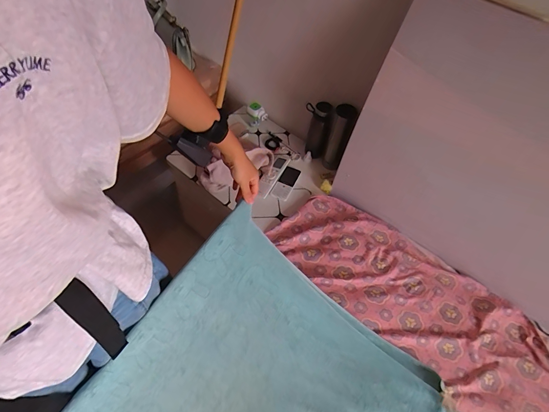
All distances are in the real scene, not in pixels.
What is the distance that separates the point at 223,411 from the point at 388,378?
1.166 feet

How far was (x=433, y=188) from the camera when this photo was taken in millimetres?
852

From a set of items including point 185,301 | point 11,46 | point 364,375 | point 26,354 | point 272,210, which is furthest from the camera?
point 272,210

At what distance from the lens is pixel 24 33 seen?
169mm

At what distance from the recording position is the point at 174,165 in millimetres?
1066

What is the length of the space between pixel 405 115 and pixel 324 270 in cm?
42.5

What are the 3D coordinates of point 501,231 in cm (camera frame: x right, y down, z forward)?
(55.5, 6.1, 79.7)

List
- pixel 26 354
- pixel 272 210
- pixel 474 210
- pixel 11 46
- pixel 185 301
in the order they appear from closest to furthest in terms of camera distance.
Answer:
pixel 11 46
pixel 26 354
pixel 185 301
pixel 474 210
pixel 272 210

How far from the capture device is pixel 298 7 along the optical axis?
1049 mm

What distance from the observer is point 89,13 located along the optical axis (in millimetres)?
217

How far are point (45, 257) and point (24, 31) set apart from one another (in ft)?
0.51

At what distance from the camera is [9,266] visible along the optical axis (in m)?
0.21

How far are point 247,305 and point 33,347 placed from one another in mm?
414

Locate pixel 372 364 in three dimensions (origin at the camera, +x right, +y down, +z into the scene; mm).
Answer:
(216, 351, 721)

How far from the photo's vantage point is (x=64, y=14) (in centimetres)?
18.5

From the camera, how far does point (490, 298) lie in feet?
2.75

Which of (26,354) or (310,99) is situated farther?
(310,99)

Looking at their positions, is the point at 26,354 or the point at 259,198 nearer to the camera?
the point at 26,354

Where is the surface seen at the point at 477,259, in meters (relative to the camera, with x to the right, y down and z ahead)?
(0.539, 0.142, 0.868)

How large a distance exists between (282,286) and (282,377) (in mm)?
188

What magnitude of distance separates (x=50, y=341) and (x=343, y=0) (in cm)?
97.0

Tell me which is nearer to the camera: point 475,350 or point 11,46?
point 11,46

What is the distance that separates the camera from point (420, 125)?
29.33 inches
